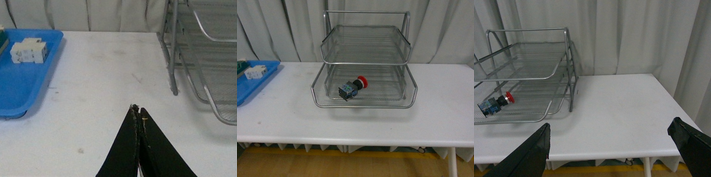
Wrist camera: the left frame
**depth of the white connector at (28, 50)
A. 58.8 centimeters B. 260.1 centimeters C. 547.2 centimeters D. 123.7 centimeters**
A. 58.8 centimeters

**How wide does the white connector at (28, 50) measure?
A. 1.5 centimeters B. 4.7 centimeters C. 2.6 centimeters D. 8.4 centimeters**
D. 8.4 centimeters

